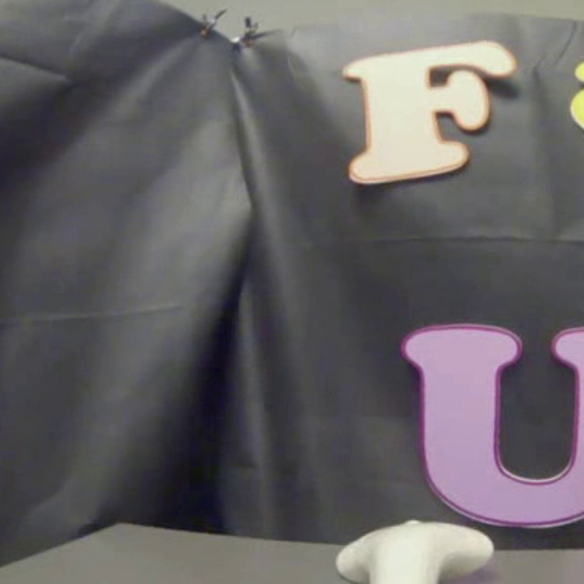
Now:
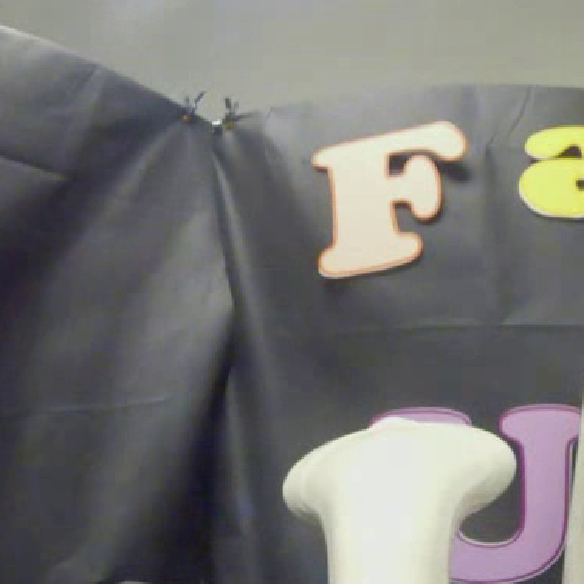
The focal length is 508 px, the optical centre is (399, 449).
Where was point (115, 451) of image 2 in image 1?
[109, 369]
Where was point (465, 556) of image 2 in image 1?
[507, 494]
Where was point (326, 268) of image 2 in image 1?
[357, 174]
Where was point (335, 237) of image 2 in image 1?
[369, 144]
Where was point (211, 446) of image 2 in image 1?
[221, 363]
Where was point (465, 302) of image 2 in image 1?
[516, 216]
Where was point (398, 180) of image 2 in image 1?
[441, 92]
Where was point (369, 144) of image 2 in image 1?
[408, 58]
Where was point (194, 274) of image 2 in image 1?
[207, 180]
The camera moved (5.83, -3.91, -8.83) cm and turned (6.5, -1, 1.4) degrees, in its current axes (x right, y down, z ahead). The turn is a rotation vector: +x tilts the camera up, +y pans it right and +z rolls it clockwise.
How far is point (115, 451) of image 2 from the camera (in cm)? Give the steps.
Match in image 1: (109, 369)
Lens distortion: too large to triangulate
Depth by eye ≈ 56.8 cm
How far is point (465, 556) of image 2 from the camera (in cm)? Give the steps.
Match in image 1: (507, 494)
Lens distortion: too large to triangulate
Depth by eye ≈ 70.6 cm
